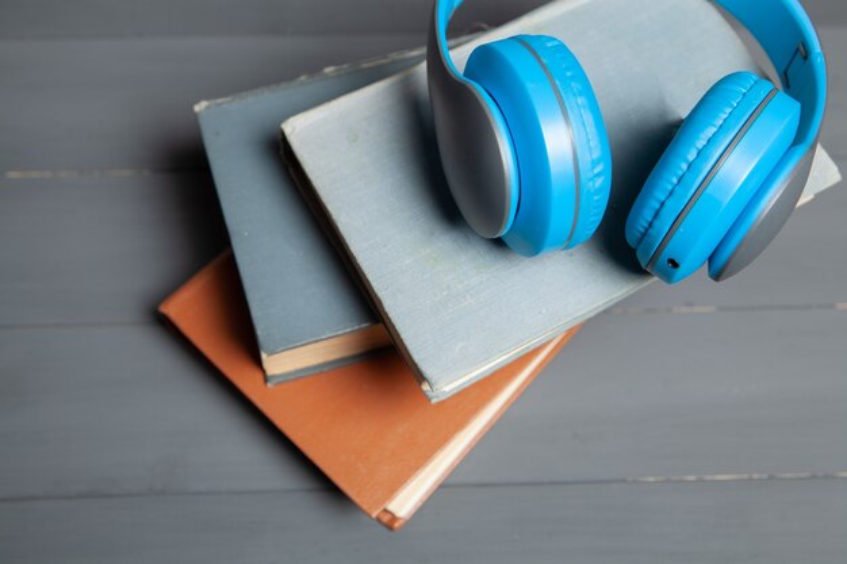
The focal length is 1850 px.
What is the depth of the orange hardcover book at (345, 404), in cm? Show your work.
Edges: (219, 255), (455, 468)
True span: about 14.1 cm
Span in pixels = sqrt((455 - 219)^2 + (468 - 255)^2) = 318 px
Depth = focal length * true span / span in pixels = 1850 * 14.1 / 318 = 82.0 cm
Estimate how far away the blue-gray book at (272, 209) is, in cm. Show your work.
Edges: (304, 75), (376, 349)
True span: about 12.3 cm
Span in pixels = sqrt((376 - 304)^2 + (349 - 75)^2) = 283 px
Depth = focal length * true span / span in pixels = 1850 * 12.3 / 283 = 80.4 cm
